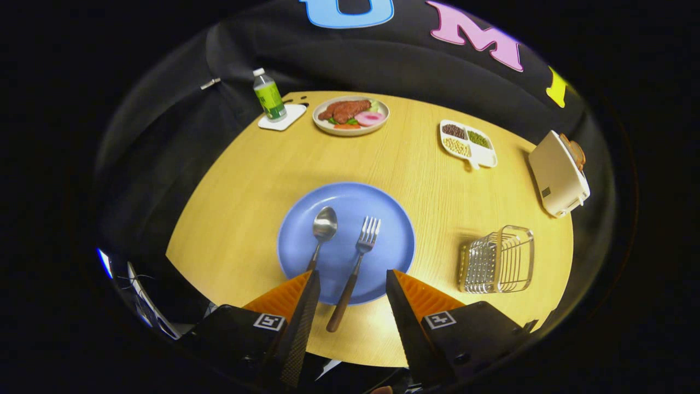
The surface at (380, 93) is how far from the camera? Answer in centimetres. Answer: The depth is 55.0 centimetres.
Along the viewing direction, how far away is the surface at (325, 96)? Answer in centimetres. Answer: Maybe 54.4 centimetres.
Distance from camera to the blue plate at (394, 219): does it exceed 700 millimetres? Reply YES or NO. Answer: NO
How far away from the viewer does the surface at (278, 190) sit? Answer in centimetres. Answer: Roughly 33.4 centimetres.
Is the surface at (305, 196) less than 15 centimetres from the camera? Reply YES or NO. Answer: NO
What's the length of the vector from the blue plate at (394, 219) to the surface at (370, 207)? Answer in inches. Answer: Best guess: 1.8 inches.
